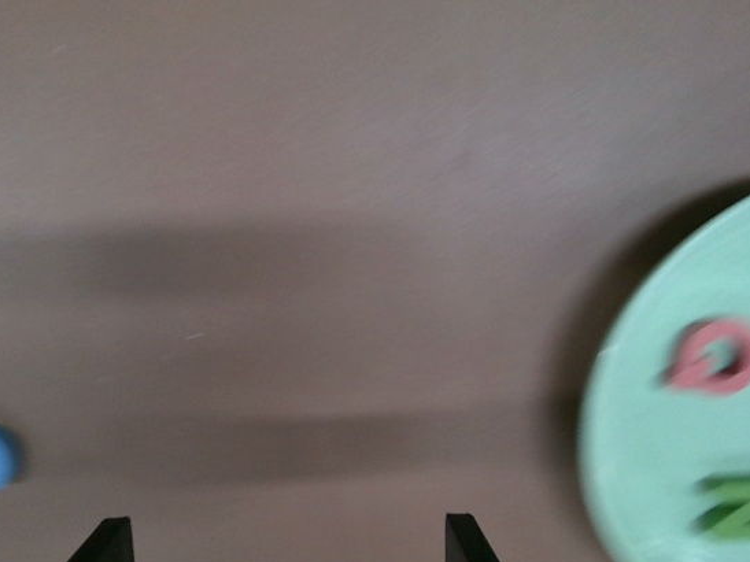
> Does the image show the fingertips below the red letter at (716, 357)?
yes
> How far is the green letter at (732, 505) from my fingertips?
about 8.3 inches
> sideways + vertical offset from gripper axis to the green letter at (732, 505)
right: 7.8 inches, down: 1.1 inches
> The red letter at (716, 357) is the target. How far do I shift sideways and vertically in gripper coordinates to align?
right: 7.0 inches, up: 1.6 inches
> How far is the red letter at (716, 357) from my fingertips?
about 7.6 inches
